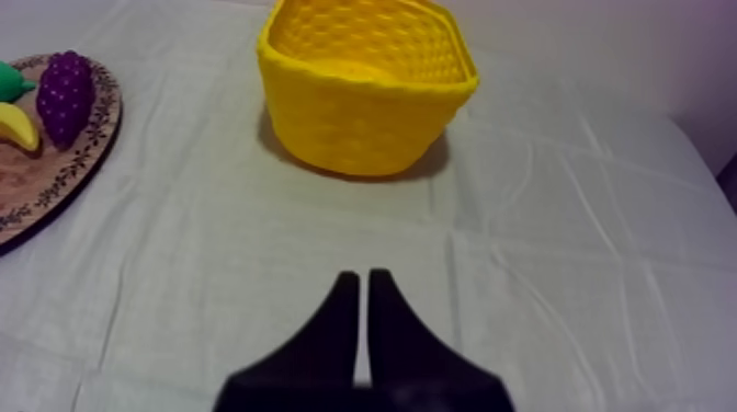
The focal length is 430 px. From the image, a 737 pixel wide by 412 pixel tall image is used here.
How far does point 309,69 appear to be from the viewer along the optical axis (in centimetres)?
27.8

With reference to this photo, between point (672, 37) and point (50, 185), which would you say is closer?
point (50, 185)

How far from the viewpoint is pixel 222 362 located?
0.238 metres

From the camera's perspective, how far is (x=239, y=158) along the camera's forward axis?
0.355 m

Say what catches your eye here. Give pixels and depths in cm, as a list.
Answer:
- basket [367, 81]: 28.2 cm

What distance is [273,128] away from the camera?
361mm

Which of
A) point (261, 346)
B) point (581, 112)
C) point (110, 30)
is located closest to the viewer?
point (261, 346)

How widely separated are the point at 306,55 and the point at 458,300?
0.318m

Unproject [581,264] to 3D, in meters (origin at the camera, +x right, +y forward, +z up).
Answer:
(0.188, 0.364, -0.053)

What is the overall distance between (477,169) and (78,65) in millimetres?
410

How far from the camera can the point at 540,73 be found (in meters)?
0.614

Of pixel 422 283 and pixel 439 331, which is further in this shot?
pixel 422 283

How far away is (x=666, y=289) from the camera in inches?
14.51

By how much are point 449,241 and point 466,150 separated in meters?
0.126

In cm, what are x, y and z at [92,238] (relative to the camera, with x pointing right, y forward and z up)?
(-21.6, 26.7, -2.3)

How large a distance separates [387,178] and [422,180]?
33 millimetres

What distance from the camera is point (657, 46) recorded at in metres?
0.589

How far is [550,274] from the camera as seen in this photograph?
0.347m
